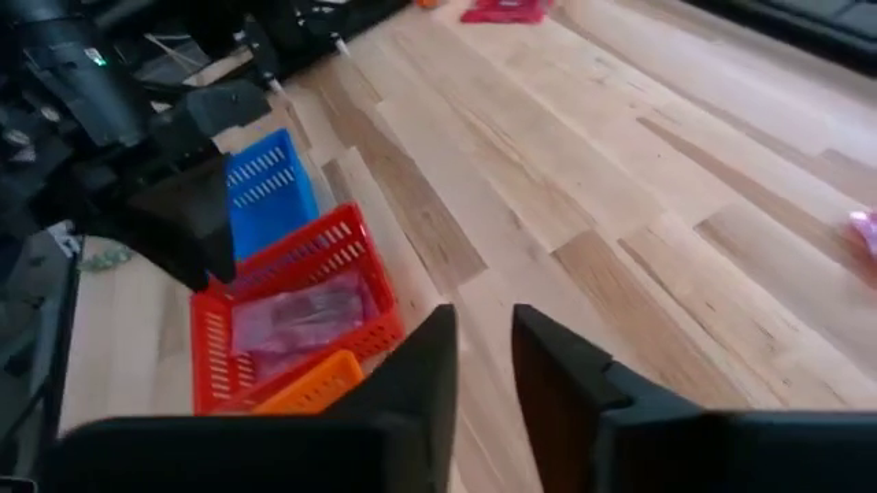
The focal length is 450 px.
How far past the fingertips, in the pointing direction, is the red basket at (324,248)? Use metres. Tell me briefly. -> 0.249 meters in the pointing direction.
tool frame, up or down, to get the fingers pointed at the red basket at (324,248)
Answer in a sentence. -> The gripper should go down.
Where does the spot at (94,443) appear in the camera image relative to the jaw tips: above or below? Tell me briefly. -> In the camera image, the spot at (94,443) is below the jaw tips.
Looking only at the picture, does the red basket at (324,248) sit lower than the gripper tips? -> No.
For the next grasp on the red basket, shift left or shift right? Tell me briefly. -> Easy: left.
